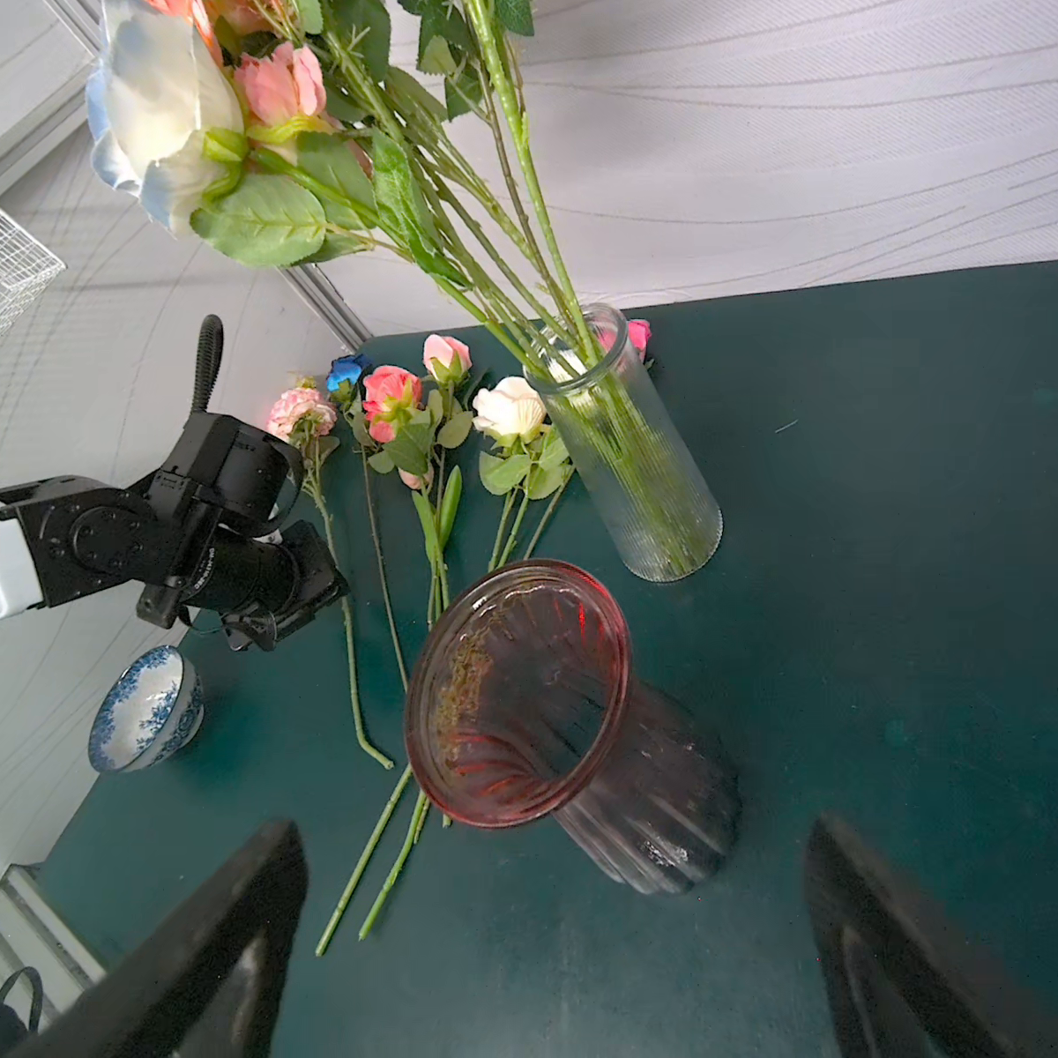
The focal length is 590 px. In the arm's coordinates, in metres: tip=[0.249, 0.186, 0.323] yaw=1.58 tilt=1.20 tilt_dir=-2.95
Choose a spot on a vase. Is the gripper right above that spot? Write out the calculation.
Vase: at (633, 460)
Spot straight below the gripper: (791, 990)
Gap right in the picture ≈ -0.024 m
Gap up in the picture ≈ 0.268 m
Picture right, in the arm's axes = (cos(yaw), sin(yaw)) = (cos(1.58), sin(1.58)) = (-0.009, 1.000)
Picture up, in the arm's axes = (-sin(yaw), cos(yaw)) = (-1.000, -0.009)
Move = gap right × picture right + gap up × picture up = -0.024 × (-0.009, 1.000) + 0.268 × (-1.000, -0.009) = (-0.268, -0.026) m
New position = tip + move = (0.249, 0.186) + (-0.268, -0.026) = (-0.019, 0.160) m
Length of the move = √((-0.268)² + (-0.026)²) = 0.269 m
Lined up (within 0.02 m)? 0.269 ≥ 0.02, so no
